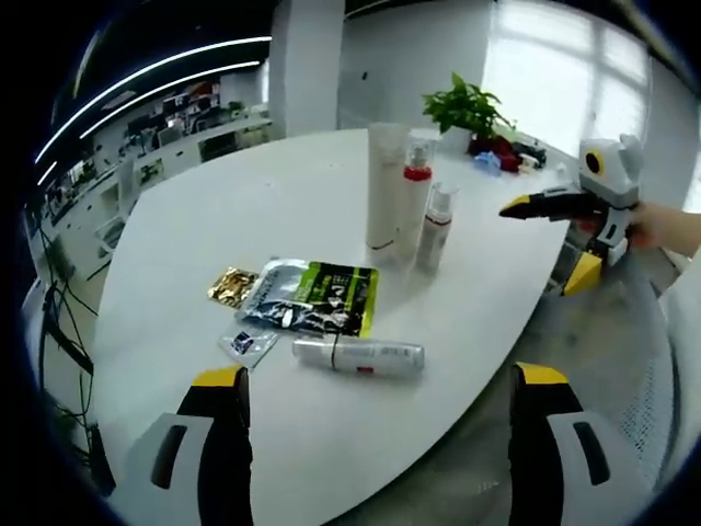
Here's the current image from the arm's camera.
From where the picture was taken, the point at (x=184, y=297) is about 25.0 cm away.
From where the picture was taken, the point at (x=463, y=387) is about 20.1 cm away.
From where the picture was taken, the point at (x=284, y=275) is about 29.5 cm away.
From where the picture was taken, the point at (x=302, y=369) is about 20.8 cm away.
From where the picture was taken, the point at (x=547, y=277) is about 33.1 cm away.
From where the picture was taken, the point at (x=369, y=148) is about 21.0 cm away.
